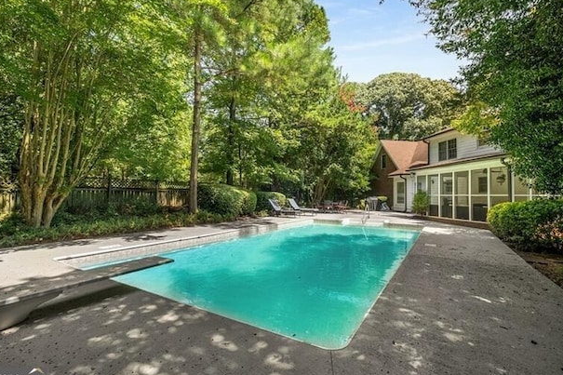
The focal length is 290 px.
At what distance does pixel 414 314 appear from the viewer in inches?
135

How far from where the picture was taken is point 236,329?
312 centimetres

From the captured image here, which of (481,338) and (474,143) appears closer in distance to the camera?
(481,338)

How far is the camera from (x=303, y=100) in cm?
1853

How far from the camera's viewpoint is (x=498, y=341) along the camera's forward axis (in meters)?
2.82

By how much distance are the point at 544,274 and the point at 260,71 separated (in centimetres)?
1021

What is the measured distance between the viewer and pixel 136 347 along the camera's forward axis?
2732 millimetres

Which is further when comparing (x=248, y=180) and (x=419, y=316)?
(x=248, y=180)

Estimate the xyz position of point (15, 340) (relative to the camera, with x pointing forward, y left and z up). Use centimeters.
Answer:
(290, 265, -152)

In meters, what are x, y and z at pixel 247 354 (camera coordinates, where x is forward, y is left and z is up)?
(2.61, 0.31, -1.52)

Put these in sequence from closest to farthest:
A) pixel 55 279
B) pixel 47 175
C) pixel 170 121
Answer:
pixel 55 279 < pixel 47 175 < pixel 170 121

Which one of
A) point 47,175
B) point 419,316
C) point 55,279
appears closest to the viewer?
point 419,316

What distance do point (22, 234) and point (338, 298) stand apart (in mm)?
7445

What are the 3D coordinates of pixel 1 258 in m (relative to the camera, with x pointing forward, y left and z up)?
(5.41, 5.18, -1.31)

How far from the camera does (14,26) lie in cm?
703

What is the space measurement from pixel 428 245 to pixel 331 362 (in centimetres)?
652

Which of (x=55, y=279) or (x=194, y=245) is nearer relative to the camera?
(x=55, y=279)

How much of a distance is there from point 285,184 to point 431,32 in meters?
16.4

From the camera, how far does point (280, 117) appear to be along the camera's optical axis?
17039 millimetres

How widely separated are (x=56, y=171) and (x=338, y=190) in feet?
62.5

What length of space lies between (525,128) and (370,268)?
13.9ft

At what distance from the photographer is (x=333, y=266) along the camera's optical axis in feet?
23.9

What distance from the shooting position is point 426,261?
6.10m
